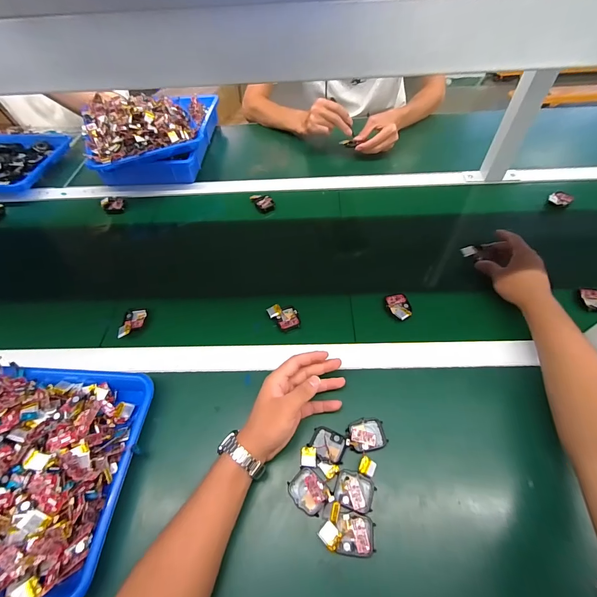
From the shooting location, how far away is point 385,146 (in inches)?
29.90

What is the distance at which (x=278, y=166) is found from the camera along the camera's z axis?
815 millimetres

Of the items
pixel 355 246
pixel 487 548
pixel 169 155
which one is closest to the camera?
pixel 487 548

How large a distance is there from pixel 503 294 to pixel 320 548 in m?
0.422

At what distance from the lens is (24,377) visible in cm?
44.6

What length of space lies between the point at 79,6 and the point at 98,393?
421 mm

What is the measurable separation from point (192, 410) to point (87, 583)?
0.630 ft

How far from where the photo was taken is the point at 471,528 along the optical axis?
0.353 m

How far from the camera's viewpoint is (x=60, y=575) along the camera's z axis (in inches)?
13.08

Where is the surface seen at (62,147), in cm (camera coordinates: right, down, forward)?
(-60.1, -38.3, 81.5)

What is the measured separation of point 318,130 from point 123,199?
0.471 metres

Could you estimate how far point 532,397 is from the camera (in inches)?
16.02

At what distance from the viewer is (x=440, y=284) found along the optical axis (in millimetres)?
953

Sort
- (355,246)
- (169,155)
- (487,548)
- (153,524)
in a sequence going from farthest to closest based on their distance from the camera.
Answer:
1. (355,246)
2. (169,155)
3. (153,524)
4. (487,548)

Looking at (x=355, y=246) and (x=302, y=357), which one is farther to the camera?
(x=355, y=246)

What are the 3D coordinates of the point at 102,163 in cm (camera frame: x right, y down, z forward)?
(-39.8, -27.5, 65.1)

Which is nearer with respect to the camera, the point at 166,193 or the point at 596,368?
the point at 596,368

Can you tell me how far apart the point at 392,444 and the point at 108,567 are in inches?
13.50

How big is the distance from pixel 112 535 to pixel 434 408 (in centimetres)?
40.8

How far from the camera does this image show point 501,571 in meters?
0.323

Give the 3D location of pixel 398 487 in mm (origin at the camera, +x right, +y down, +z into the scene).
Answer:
(120, 225, 382)

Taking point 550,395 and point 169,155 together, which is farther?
point 169,155

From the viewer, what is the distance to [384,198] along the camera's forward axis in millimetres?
854
